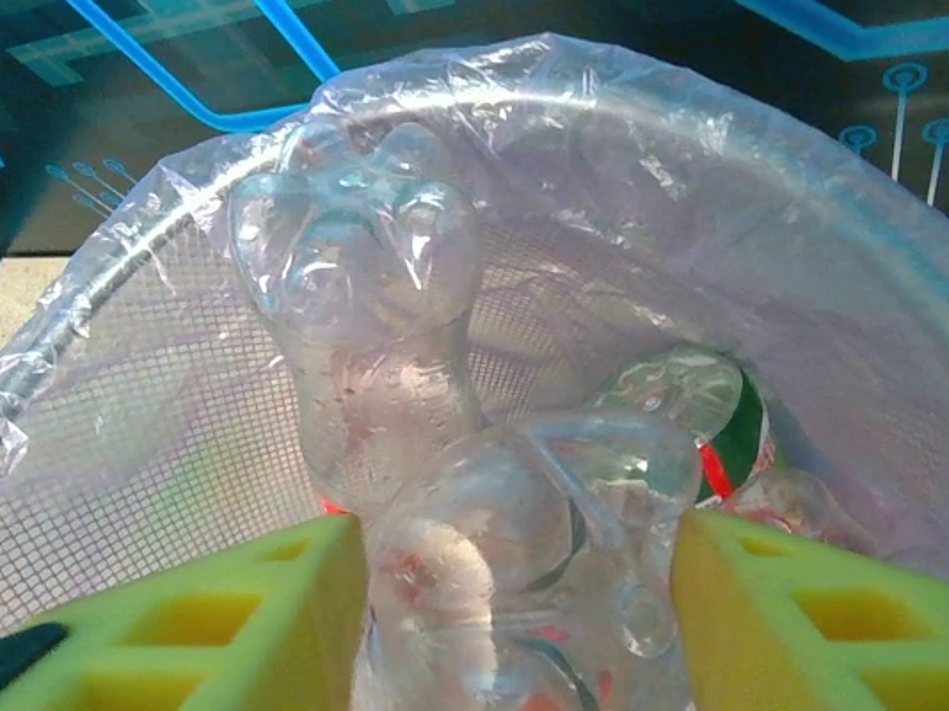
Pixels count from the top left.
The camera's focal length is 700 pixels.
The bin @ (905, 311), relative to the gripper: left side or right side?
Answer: right
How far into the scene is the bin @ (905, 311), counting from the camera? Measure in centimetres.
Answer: 11.6cm
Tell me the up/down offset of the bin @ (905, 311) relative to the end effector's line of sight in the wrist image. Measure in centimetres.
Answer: up 1.8cm
